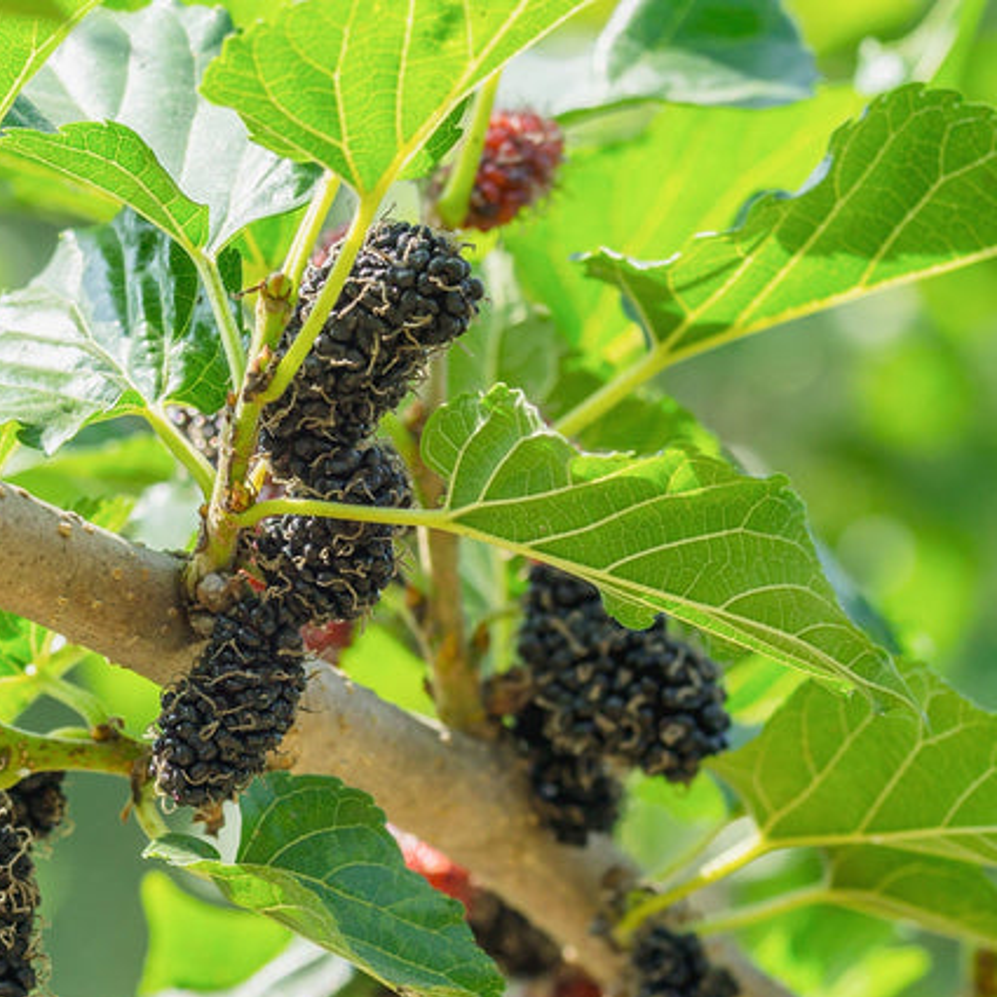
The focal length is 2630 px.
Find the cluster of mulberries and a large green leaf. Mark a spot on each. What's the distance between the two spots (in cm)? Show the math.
Cluster of mulberries: pixel (308, 547), depth ≈ 26.0 cm
Large green leaf: pixel (653, 533), depth ≈ 25.6 cm
Offset in the image plane ≈ 3.4 cm
Depth offset = 26.0 - 25.6 = 0.4 cm
Straight-line distance = √(offset in the image plane² + depth offset²) = √(3.4² + 0.4²) = 3.4 cm
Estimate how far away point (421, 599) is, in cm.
31.7
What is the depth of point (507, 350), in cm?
33.3
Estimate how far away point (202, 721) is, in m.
0.255
